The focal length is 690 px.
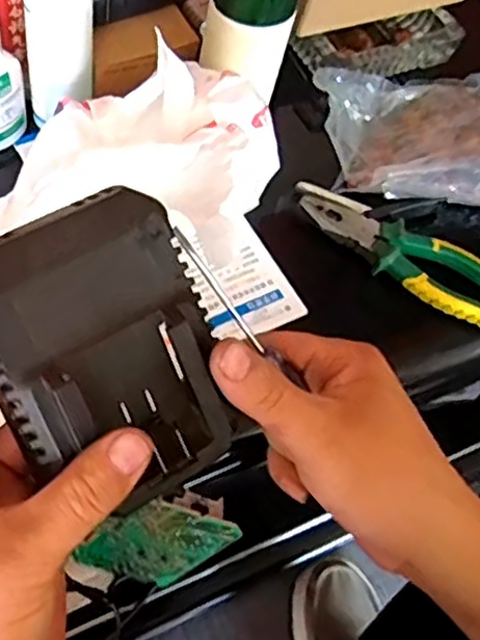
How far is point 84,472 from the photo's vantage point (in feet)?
0.813

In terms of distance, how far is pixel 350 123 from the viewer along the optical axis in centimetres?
58.8

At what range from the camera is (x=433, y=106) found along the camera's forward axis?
1.985ft

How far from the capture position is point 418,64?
2.197 ft

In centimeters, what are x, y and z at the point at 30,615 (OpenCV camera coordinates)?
(-7.2, 10.1, 23.9)

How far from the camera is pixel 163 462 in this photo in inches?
10.99

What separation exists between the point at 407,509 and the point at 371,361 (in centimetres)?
6.4

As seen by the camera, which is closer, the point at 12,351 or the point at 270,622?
the point at 12,351

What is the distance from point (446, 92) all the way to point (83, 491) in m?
0.507

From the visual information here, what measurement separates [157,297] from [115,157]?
0.171 meters

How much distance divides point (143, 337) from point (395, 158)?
0.385 m

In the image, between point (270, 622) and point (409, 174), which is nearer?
point (409, 174)

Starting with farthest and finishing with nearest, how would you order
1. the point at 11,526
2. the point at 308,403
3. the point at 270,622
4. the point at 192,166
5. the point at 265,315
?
the point at 270,622
the point at 265,315
the point at 192,166
the point at 308,403
the point at 11,526

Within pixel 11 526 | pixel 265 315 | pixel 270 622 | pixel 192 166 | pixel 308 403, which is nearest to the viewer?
pixel 11 526

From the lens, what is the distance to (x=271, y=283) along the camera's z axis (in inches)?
21.10

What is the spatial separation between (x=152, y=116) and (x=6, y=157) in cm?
17.0

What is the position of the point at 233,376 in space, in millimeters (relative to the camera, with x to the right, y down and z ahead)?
(-3, 22, 275)

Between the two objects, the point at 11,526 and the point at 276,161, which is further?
the point at 276,161

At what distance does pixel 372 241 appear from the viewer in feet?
1.810

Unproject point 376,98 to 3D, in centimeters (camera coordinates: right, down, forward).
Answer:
(11.7, -19.3, 60.3)

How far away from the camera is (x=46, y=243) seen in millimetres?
258

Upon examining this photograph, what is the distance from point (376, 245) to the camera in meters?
0.550

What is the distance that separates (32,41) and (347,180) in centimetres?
27.4
